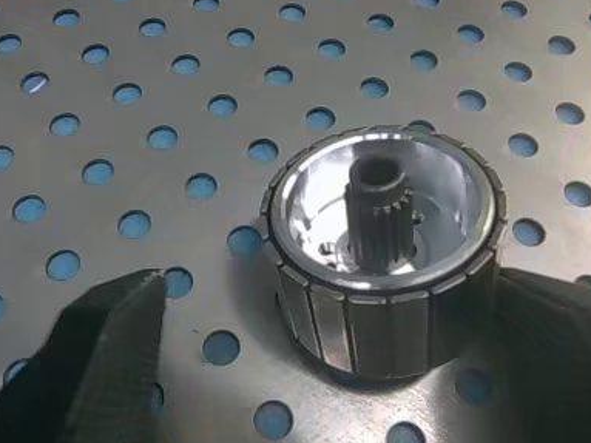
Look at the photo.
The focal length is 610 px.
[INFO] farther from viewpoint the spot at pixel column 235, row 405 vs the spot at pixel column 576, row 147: The spot at pixel column 576, row 147
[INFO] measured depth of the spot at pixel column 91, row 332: 9cm
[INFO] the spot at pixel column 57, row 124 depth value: 13cm
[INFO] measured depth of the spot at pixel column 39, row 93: 13cm
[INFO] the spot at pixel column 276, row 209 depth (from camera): 10cm
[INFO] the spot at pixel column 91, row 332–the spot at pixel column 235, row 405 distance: 3cm
